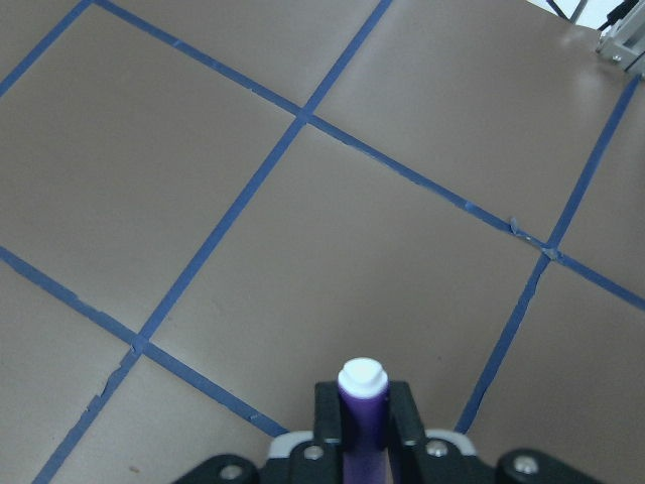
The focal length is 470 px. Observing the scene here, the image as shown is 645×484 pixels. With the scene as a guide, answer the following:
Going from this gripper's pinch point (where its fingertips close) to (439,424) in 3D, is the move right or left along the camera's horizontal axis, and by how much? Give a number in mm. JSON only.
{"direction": "right", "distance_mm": 75}

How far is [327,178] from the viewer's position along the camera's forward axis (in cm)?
40.9

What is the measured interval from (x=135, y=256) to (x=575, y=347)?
1.197ft

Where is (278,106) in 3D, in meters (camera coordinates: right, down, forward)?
(-0.043, -0.126, 0.427)

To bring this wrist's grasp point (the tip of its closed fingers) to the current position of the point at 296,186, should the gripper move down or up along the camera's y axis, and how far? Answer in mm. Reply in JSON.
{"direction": "up", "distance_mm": 108}

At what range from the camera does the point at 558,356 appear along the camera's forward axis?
1.233 feet

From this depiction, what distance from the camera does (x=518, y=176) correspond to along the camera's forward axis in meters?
0.420

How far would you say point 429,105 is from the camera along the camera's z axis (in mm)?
437

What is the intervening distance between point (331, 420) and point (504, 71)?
0.426 meters

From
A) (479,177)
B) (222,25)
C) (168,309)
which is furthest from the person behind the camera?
(222,25)

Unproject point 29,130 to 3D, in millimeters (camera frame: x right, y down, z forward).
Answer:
(-257, -99, 406)

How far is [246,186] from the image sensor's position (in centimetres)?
40.3

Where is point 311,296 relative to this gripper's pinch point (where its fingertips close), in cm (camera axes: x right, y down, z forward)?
(-2.3, -1.4, 21.8)

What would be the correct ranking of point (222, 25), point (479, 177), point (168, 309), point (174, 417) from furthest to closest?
point (222, 25), point (479, 177), point (168, 309), point (174, 417)

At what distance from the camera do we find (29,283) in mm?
369

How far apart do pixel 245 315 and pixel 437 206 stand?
0.188m

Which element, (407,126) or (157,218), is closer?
(157,218)

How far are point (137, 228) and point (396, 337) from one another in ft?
0.754

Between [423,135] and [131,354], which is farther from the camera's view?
[423,135]

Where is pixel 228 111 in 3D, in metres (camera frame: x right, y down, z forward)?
(-0.088, -0.120, 0.422)

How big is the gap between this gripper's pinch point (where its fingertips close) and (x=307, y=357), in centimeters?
20.8

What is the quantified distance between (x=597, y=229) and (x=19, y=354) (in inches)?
19.03

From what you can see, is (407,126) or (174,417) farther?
(407,126)

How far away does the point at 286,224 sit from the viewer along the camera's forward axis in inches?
15.55

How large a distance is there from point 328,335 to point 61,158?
27.2 cm

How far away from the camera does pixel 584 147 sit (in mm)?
433

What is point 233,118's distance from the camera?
421mm
